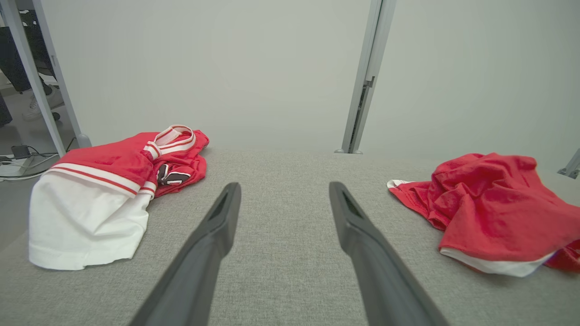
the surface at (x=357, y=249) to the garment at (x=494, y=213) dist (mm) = 257
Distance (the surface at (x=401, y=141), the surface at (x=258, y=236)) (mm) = 781
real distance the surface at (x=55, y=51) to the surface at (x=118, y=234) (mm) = 854
